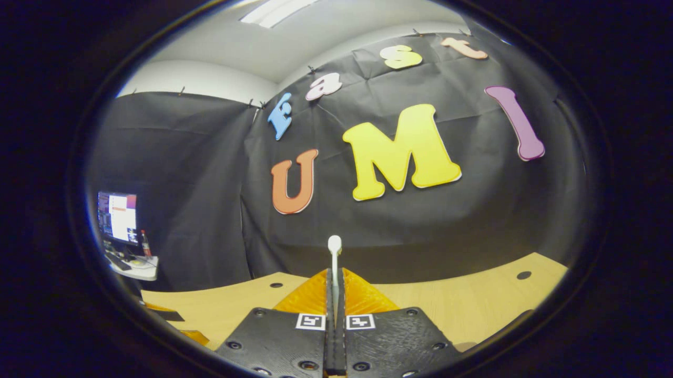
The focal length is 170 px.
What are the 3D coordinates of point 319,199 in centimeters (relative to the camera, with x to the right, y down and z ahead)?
(-7.9, 2.2, 68.8)

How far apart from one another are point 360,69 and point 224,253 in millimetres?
1482

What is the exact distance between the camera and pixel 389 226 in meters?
0.509

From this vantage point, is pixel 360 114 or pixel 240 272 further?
pixel 240 272

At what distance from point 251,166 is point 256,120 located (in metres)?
0.517

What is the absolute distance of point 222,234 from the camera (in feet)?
2.876

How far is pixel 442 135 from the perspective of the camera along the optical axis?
0.442m

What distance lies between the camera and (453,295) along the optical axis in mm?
293

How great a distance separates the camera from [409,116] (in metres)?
0.514

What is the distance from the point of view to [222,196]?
953mm

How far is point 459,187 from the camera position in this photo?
0.401m

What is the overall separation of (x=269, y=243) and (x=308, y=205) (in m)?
0.403

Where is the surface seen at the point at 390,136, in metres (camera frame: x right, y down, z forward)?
(0.187, -0.240, 0.556)

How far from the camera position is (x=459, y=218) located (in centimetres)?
39.1

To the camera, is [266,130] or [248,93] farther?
[248,93]

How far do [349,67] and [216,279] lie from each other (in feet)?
5.351

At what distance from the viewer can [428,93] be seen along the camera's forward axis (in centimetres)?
46.8

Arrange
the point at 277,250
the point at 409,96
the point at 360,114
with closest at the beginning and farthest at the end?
the point at 409,96 < the point at 360,114 < the point at 277,250

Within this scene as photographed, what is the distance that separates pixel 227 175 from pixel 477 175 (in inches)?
54.33

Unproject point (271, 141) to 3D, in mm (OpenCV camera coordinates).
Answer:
(-444, -396, 989)

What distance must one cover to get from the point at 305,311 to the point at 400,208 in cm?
47.7

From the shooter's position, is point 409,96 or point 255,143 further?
point 255,143

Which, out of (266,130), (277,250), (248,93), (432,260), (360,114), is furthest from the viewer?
(248,93)
